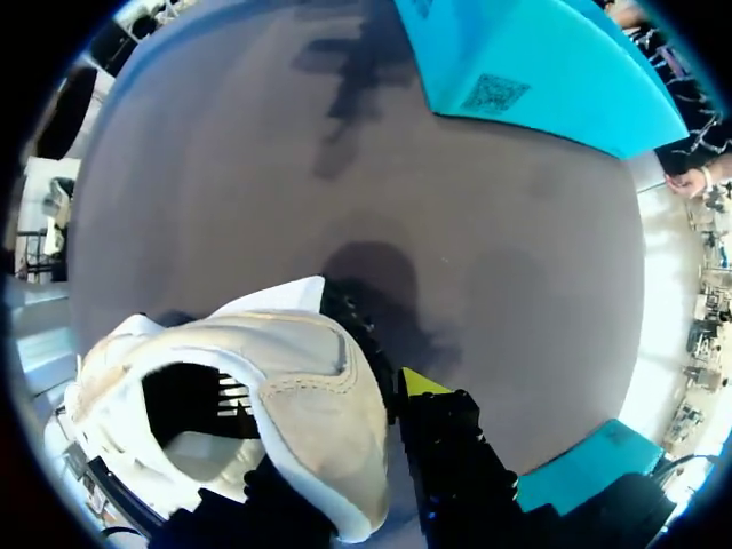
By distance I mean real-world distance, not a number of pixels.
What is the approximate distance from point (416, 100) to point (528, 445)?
37.2 centimetres

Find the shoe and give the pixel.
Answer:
[299,390]

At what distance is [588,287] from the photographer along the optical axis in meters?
0.182

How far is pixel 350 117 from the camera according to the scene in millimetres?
157

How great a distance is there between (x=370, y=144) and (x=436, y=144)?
0.051m

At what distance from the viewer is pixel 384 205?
0.536ft

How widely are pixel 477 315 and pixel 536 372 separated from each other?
9.6 cm

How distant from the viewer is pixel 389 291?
0.168 m

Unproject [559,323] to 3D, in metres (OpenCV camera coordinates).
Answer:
(0.169, 0.040, 0.181)

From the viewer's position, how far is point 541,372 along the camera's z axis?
0.184m

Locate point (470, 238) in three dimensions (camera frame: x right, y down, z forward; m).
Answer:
(0.066, -0.032, 0.169)

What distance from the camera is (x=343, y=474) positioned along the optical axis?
4.9 cm

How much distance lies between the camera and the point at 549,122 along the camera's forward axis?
145 millimetres

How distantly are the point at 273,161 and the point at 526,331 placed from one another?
24.9cm

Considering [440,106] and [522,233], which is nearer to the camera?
[440,106]

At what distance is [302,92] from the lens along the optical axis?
0.152m

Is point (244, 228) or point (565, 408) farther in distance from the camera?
point (565, 408)

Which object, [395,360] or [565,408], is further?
[565,408]
